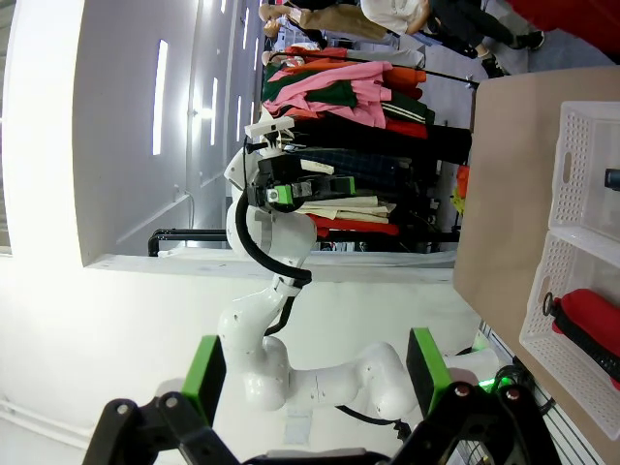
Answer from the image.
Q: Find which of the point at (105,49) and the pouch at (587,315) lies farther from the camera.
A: point at (105,49)
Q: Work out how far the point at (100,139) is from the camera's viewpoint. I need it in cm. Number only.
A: 177.5
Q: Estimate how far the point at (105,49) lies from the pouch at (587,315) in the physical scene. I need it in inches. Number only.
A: 93.7
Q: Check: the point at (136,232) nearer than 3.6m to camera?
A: Yes.
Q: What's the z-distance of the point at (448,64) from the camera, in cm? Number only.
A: 271.9
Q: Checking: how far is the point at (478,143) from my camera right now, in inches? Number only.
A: 31.2
